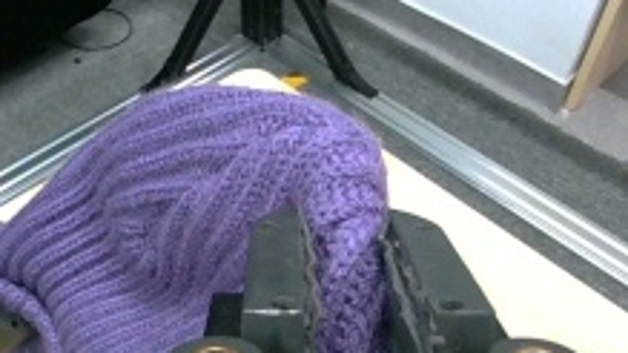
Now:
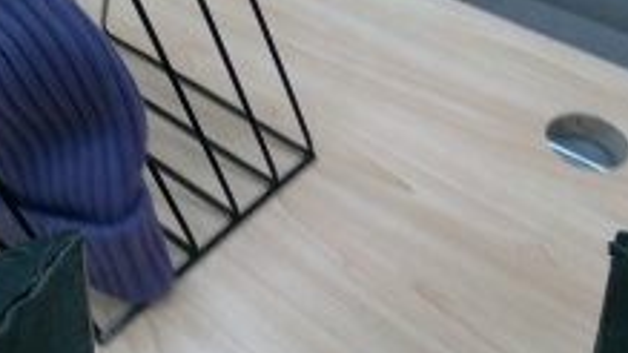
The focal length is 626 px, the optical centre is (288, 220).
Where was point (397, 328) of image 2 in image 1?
out of view
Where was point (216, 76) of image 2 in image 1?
out of view
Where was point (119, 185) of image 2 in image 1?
out of view
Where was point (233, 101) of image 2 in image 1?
out of view
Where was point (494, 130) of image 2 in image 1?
out of view
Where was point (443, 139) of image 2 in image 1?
out of view
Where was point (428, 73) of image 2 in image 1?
out of view
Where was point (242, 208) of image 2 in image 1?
out of view
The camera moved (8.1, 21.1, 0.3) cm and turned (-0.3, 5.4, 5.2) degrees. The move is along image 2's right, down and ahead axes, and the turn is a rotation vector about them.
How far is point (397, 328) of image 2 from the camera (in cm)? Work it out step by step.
In image 1: out of view, so can't triangulate
Estimated depth ≈ 29.5 cm
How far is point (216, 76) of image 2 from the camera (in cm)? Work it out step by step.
In image 1: out of view, so can't triangulate
Estimated depth ≈ 41.1 cm
